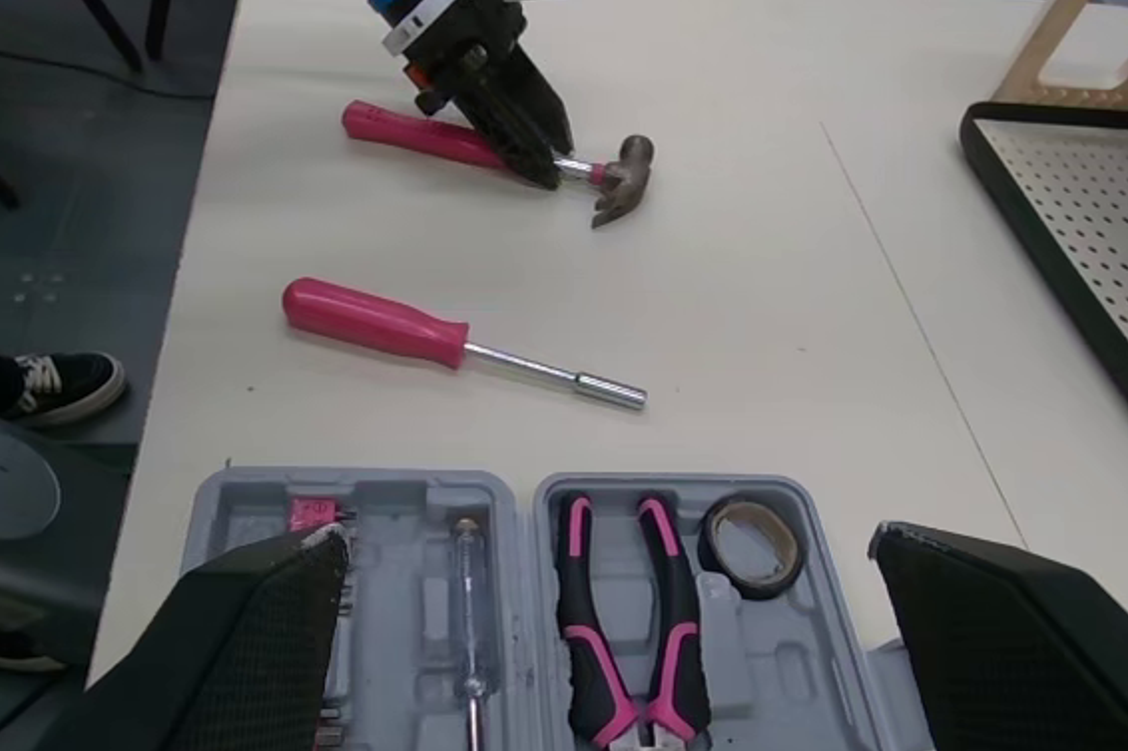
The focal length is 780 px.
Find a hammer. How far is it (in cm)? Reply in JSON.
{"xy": [622, 178], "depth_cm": 43.4}
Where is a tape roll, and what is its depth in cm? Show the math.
Pixel: (734, 516)
Edges: (706, 516), (794, 580)
Size in the image = √((794 - 706)² + (580 - 516)²) = 109 px
True size ≈ 4.3 cm
Depth = focal length × true size / size in the image = 780 × 4.3 / 109 = 30.8 cm
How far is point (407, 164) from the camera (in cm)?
44.4
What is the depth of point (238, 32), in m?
0.497
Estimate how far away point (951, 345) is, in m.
0.421
